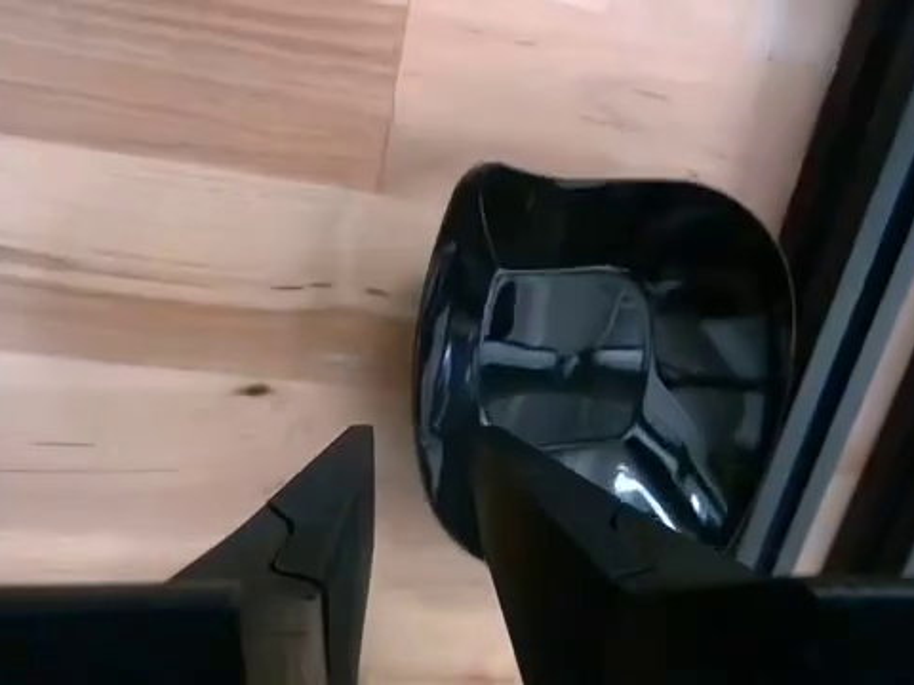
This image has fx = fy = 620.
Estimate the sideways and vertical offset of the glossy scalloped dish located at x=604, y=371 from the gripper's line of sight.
3.9 cm right and 0.3 cm up

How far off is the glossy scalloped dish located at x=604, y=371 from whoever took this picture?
13.3 cm

